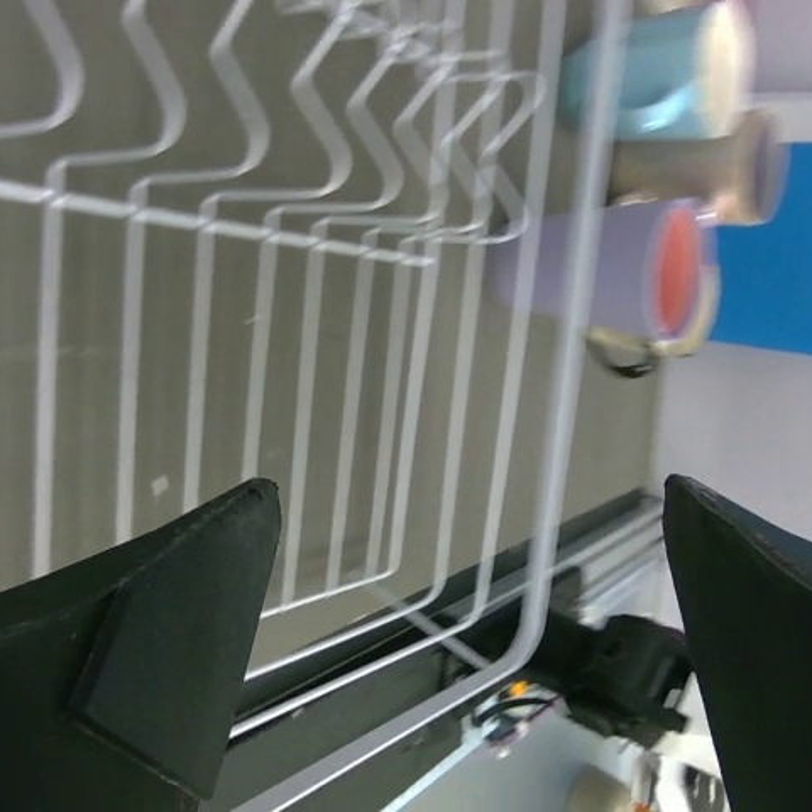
the light blue cup side relative to gripper (left/right) = right
fingertips to the light blue cup along approach axis (centimetres) = 34
